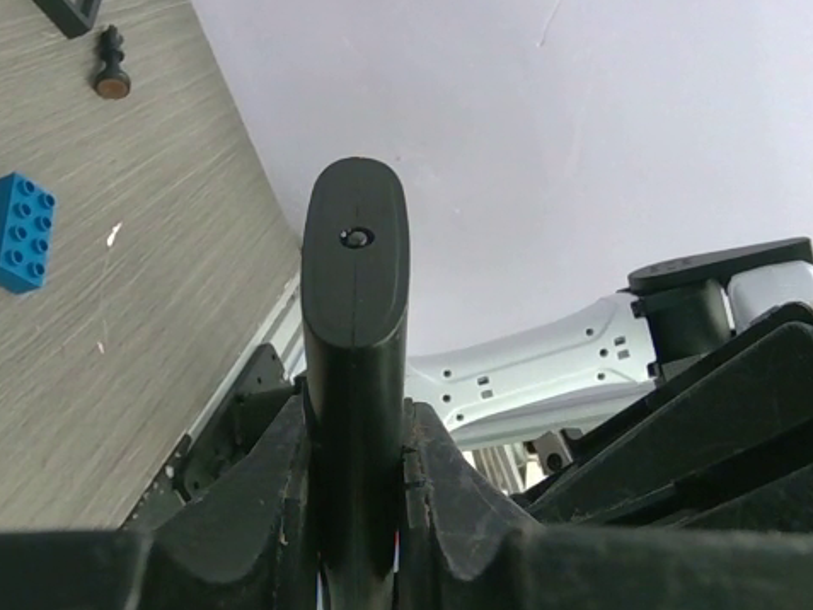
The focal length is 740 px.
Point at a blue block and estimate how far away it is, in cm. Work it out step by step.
Location: (23, 203)
Edges: (7, 288), (26, 177)
Span in pixels = √((26 - 7)² + (288 - 177)²) = 113 px
Actual span ≈ 6.7 cm
Distance from the camera = focal length × actual span / span in pixels = 740 × 6.7 / 113 = 43.9 cm
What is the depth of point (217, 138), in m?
0.711
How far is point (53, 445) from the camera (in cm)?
43.6
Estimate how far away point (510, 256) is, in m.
0.813
